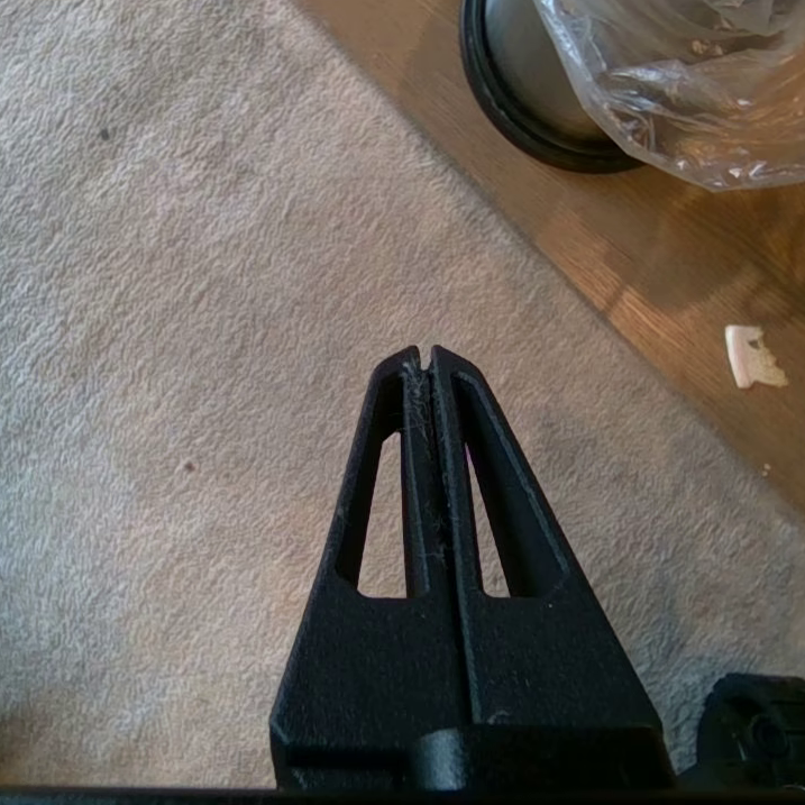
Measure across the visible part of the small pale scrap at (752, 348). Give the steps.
Real size ≈ 5.1 cm
Edges: (747, 325), (761, 383)
Size in pixels = √((761 − 747)² + (383 − 325)²) = 60 px
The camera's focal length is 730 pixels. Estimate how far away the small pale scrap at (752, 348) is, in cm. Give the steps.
Distance from the camera = focal length × real size ÷ size in pixels = 730 × 5.1 ÷ 60 = 62.0 cm
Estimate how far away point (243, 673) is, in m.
0.63
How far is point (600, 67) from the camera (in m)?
0.39
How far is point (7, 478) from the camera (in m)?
0.61
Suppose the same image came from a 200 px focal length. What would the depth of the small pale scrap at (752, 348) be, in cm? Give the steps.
Distance from the camera = focal length × real size ÷ size in pixels = 200 × 5.1 ÷ 60 = 17.0 cm
